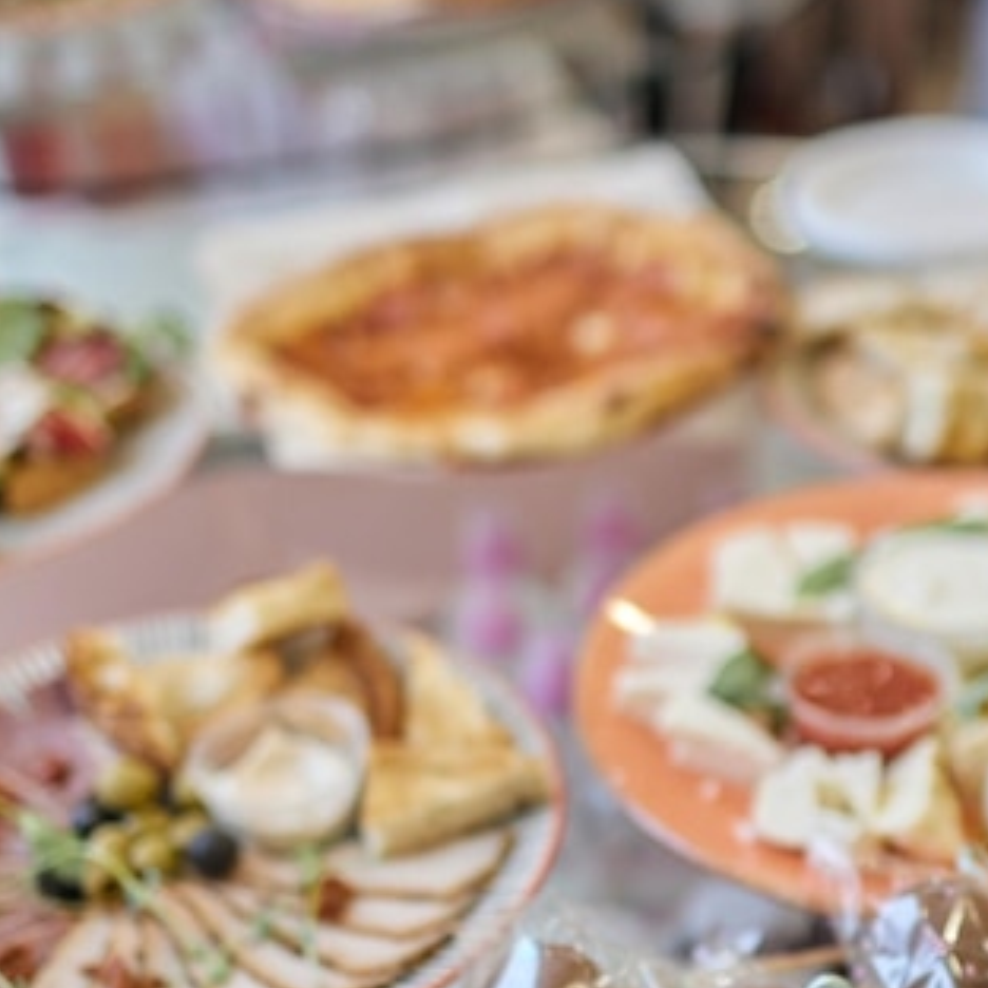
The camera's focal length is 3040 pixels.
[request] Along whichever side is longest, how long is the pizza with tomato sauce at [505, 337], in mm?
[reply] 303 millimetres
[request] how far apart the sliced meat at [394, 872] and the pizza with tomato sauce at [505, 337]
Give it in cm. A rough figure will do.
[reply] 48 centimetres
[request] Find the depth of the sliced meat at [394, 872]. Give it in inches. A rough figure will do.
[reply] 50 inches
